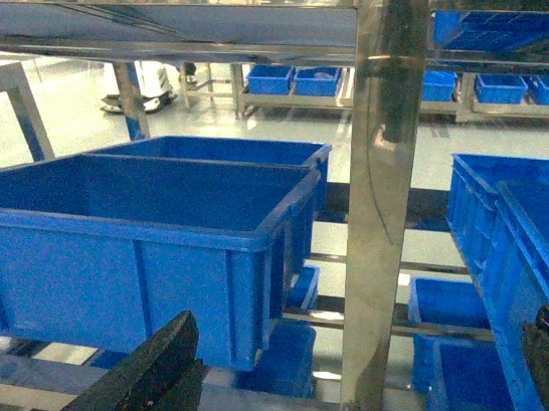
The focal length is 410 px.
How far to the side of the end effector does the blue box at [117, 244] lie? left: 23 cm
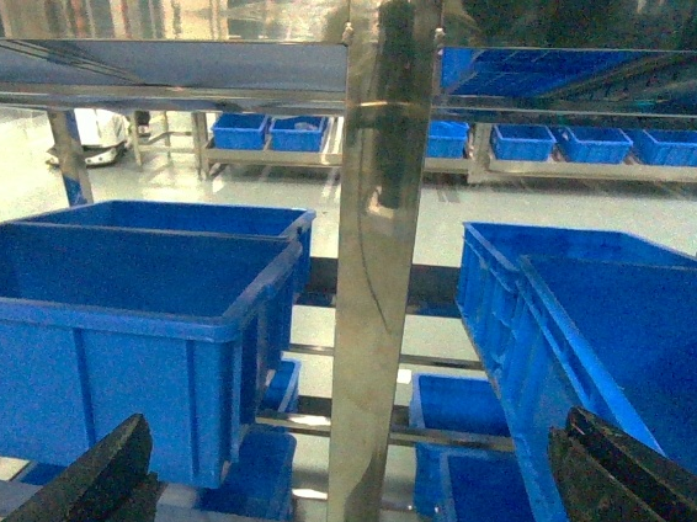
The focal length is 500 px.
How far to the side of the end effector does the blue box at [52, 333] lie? left: 23 cm
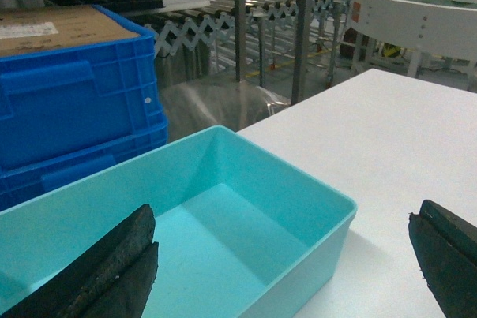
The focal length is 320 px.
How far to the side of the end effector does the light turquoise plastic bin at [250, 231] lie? left: 2 cm
